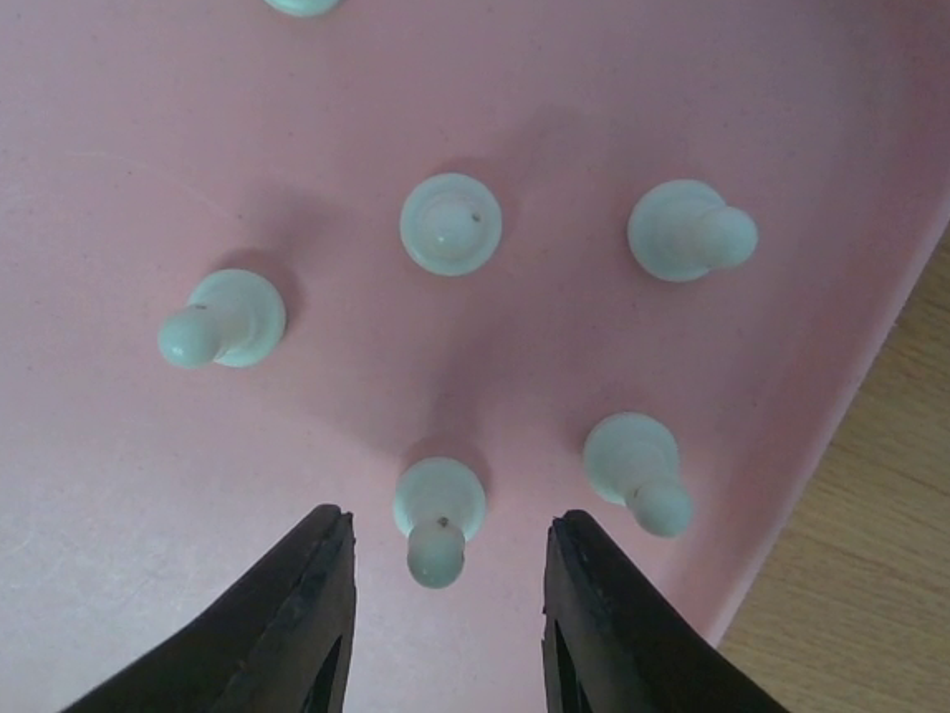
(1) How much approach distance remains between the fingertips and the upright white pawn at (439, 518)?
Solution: 0.008 m.
